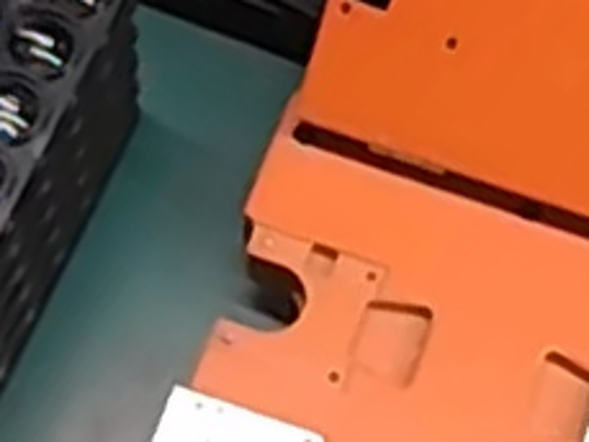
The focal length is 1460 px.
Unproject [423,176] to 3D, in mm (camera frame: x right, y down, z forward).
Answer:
(41, -14, 473)

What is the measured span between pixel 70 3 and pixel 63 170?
0.052 meters

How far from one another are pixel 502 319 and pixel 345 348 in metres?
0.049

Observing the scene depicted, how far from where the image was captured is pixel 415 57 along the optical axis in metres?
0.456

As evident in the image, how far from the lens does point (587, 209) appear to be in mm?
462

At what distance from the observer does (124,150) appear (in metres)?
0.514

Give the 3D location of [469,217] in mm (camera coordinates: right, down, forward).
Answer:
(55, -1, 470)

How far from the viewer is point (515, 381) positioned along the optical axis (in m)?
0.447

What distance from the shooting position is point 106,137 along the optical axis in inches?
18.92

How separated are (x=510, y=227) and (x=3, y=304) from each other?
0.529ft

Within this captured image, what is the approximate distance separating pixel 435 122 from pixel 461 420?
9.4 centimetres

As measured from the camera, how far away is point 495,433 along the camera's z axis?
0.440m

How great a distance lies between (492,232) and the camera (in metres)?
0.468

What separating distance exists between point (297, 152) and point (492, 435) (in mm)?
110

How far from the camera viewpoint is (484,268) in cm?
46.2

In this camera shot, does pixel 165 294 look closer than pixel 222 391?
No

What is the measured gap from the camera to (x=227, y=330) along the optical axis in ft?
1.477

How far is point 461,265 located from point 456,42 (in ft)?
0.226

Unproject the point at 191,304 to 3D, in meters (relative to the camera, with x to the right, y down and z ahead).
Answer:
(-0.035, 0.028, 0.494)
